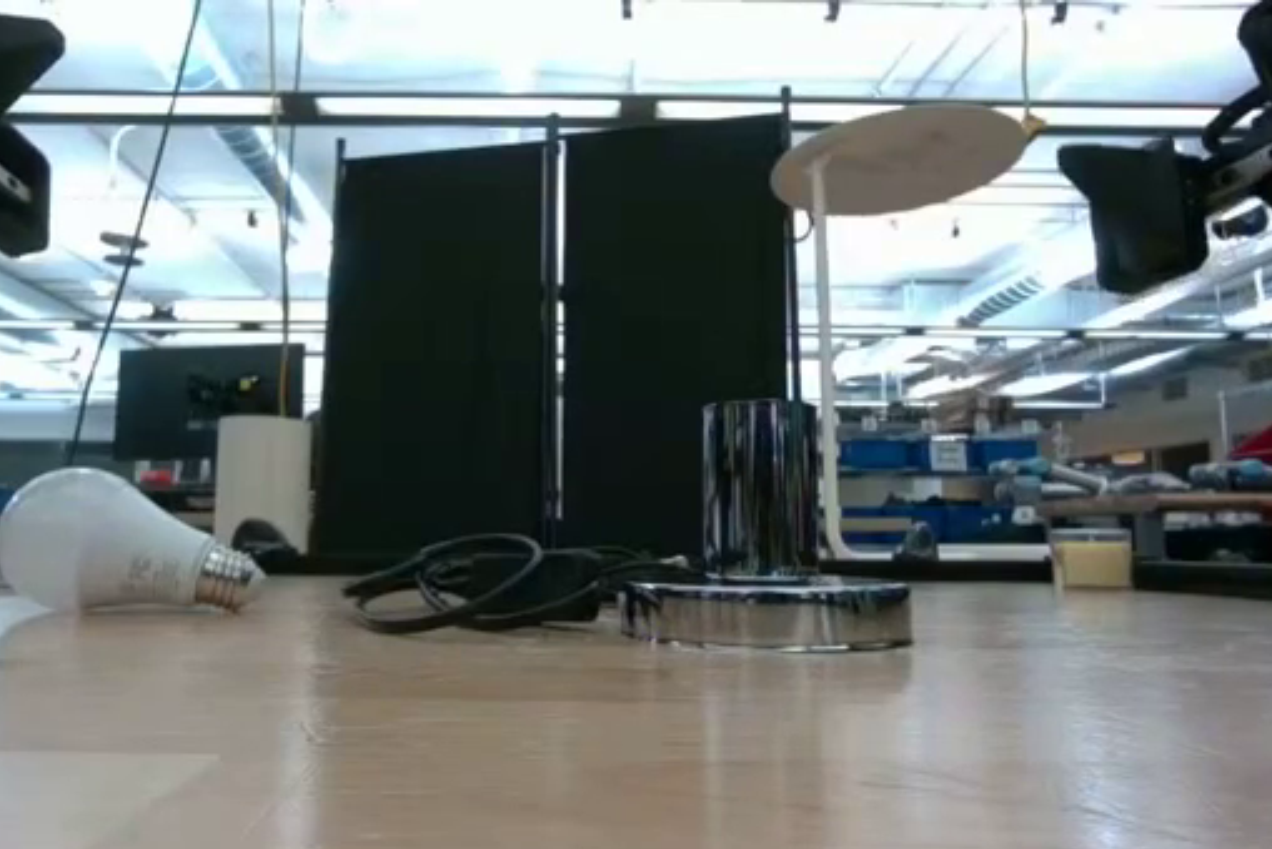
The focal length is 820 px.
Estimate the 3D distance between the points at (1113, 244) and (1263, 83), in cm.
8.3
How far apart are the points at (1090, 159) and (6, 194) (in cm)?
51.1
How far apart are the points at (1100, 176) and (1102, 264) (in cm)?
7.5
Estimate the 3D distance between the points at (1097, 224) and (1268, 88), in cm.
8.0
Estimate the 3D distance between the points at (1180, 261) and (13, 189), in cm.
56.5
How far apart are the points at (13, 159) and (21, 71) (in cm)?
11.3
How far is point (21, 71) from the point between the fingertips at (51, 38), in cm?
1.8
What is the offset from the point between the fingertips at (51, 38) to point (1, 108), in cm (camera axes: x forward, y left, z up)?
0.9, 2.7, -2.5
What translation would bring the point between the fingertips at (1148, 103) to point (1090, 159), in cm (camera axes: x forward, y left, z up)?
3.8, -0.4, -0.7
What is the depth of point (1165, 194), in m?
0.365
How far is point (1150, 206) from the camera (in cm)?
35.9
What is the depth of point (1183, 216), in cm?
37.2
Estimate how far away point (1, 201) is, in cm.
41.8
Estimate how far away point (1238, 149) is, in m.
0.359
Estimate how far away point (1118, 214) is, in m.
0.357
